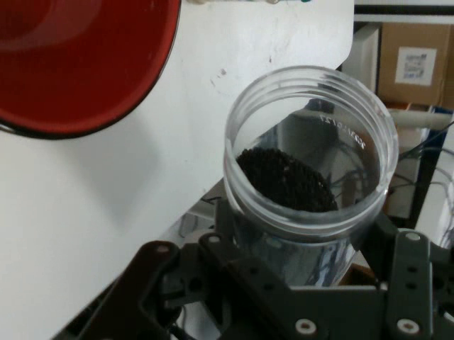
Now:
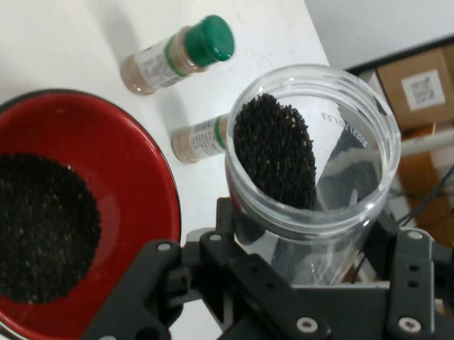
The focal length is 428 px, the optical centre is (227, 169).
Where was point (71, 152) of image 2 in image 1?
out of view
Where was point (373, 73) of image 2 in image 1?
[376, 29]
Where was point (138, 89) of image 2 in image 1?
out of view
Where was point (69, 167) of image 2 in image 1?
out of view
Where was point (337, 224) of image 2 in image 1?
moved
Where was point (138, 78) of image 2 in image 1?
out of view
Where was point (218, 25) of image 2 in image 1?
out of view
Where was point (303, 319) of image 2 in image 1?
on the gripper
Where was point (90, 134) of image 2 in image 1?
out of view
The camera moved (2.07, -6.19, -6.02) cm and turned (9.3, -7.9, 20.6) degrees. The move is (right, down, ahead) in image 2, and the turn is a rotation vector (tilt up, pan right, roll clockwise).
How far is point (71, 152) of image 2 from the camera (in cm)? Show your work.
Same point in image 1: out of view, so can't triangulate
Depth by eye ≈ 30.1 cm
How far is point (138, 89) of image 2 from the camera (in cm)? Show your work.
Same point in image 1: out of view, so can't triangulate
Depth by eye ≈ 37.5 cm
